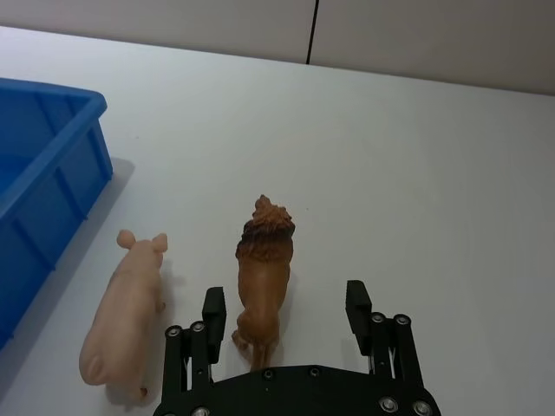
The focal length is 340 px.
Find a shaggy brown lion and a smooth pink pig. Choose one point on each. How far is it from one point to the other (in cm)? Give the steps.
Shaggy brown lion: at (262, 272), depth ≈ 18.0 cm
Smooth pink pig: at (121, 302), depth ≈ 17.5 cm
Difference in the image plane ≈ 7.4 cm
Depth difference = 18.0 − 17.5 = 0.5 cm
Distance = √(difference in the image plane² + depth difference²) = √(7.4² + 0.5²) = 7.4 cm
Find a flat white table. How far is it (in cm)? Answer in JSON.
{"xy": [433, 172], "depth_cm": 36.4}
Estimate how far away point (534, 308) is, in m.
0.257
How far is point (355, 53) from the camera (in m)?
0.495
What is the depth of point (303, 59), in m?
0.508
